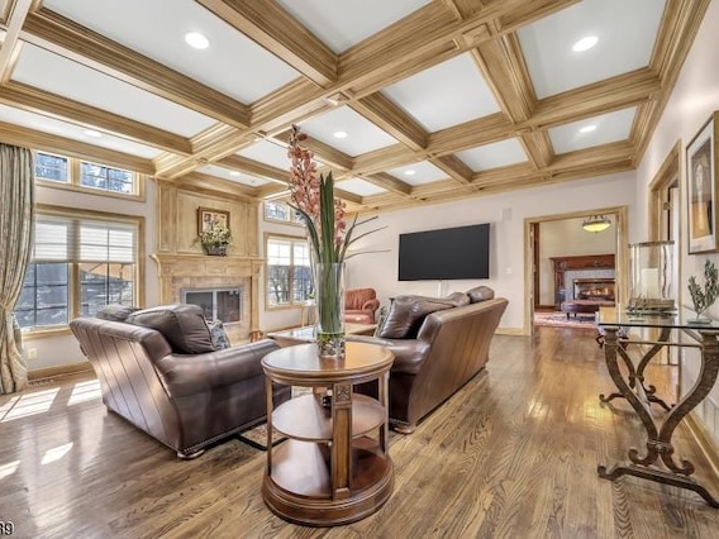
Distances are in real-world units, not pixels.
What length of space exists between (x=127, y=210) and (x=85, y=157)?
2.59 feet

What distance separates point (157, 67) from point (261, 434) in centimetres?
288

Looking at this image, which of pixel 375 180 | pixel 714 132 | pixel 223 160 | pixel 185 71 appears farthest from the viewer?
pixel 375 180

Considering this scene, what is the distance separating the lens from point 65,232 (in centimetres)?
401

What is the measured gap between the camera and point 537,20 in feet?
7.03

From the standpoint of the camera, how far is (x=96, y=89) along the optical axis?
2.93 meters

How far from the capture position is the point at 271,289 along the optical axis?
6.72m

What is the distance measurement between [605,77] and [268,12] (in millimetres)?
2953

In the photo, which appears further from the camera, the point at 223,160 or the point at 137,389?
the point at 223,160

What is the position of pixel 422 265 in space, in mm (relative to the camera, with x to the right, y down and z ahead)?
(1283, -90, 7038)

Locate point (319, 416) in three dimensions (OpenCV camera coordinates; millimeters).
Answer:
(-209, 767, 1759)

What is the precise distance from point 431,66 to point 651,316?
217 centimetres

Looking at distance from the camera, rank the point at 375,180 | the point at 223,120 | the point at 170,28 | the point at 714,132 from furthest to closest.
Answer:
the point at 375,180 → the point at 223,120 → the point at 170,28 → the point at 714,132

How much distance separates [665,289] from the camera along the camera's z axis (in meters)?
2.20

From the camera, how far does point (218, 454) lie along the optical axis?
2049mm

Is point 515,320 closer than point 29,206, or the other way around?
point 29,206

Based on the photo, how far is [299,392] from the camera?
3.09m

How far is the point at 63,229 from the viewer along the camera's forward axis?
4005mm

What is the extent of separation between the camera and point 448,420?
2528 millimetres

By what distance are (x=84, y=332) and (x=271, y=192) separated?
395 cm

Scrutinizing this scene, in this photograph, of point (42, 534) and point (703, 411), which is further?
point (703, 411)

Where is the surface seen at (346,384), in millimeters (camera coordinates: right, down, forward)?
(-60, 502, 1484)

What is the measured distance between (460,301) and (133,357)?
2454mm
